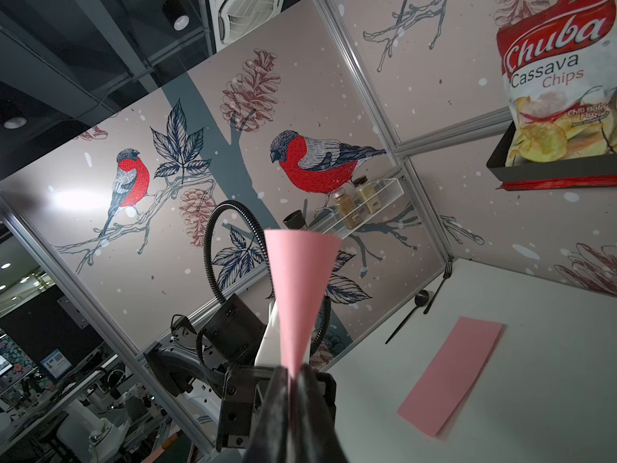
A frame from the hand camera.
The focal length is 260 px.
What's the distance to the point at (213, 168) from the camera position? about 75.7 cm
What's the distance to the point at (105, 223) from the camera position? about 68.0 cm
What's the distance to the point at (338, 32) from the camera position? about 79.6 cm
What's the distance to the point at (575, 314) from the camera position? about 60.0 cm
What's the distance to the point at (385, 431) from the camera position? about 59.2 cm
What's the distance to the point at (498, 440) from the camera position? about 48.6 cm
